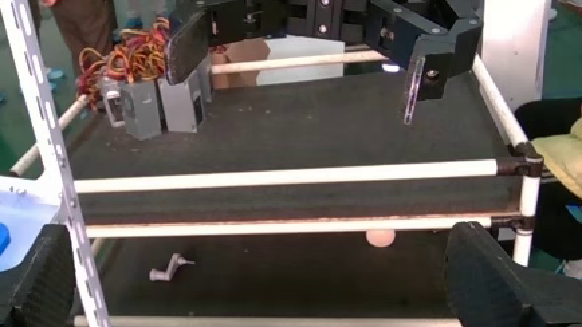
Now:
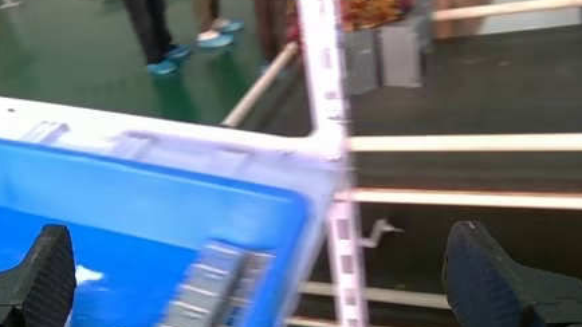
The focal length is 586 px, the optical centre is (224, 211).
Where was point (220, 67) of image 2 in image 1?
hidden
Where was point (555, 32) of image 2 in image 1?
[315, 84]
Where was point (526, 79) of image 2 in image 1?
[283, 125]
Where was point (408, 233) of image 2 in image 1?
[199, 265]
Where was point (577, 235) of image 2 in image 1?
[337, 255]
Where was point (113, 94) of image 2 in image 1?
out of view
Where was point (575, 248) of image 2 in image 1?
[335, 267]
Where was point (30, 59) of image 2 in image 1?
out of view
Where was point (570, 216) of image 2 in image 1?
[333, 240]
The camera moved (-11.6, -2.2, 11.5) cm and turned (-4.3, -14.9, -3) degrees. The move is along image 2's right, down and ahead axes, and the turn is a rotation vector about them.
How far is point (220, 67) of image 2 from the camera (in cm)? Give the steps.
In image 1: hidden, so can't triangulate
Depth ≈ 404.5 cm
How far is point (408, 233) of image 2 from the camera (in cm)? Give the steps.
In image 1: (199, 265)
Lens distortion: small
Corrected for the turn = (199, 265) rotated by (4.3, 14.9, 3) degrees = (352, 224)
Disparity in x = 352 - 408 = -56 px
Pixels from centre = 352 - 224 = 128 px
Depth = (focal length · move right - pixels from centre · move ahead) / disparity = (586 · (-11.6) - 128 · 11.5) / (-56) = (-6797.6 - 1472) / (-56) = -8269.6 / (-56) = 147.7 cm
